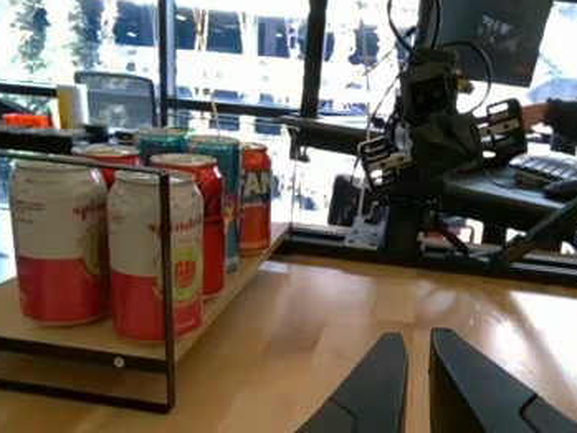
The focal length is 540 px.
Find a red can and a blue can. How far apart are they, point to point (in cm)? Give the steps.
Red can: pixel (257, 166), depth ≈ 57.7 cm
Blue can: pixel (215, 146), depth ≈ 49.3 cm
Gap in the image plane ≈ 2.3 cm
Depth gap = 57.7 - 49.3 = 8.4 cm
Distance = √(gap in the image plane² + depth gap²) = √(2.3² + 8.4²) = 8.7 cm
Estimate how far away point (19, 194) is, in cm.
36.9
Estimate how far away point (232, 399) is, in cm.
42.0
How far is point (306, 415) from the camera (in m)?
0.41
